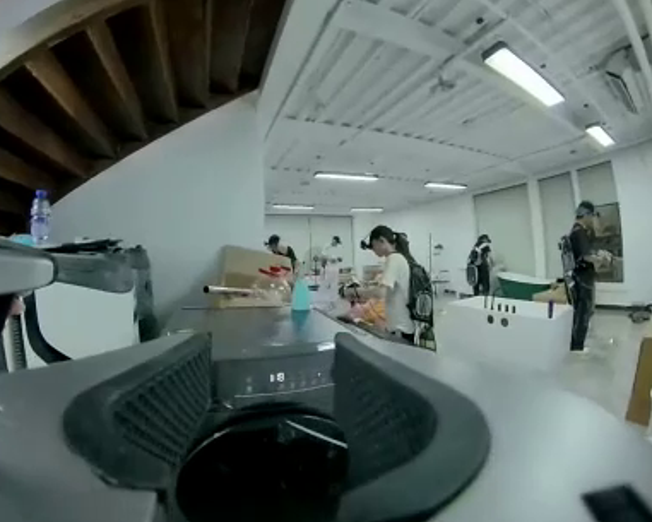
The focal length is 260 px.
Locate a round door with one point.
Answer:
(271, 457)

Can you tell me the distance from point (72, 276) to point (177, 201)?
138.5 centimetres

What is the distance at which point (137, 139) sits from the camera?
145.5 cm

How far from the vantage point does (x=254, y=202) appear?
2.108 meters

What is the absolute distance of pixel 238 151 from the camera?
6.417ft

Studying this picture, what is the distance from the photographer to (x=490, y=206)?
5.042 meters

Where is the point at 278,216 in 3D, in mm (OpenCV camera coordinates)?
(-1095, -1021, 5874)

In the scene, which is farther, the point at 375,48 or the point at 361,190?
the point at 361,190

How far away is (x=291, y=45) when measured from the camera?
126.5cm

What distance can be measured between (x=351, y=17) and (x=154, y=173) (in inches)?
68.38

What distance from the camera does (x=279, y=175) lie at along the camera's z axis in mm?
4646

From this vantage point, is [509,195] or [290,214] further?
[290,214]

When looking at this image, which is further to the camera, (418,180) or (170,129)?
(418,180)

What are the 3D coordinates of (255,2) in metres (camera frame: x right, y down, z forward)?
(-0.337, -1.494, 1.018)

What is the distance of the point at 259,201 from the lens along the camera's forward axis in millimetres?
2148

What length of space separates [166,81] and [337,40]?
4.174ft

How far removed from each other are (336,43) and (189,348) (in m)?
2.199

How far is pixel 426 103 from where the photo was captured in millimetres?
2481
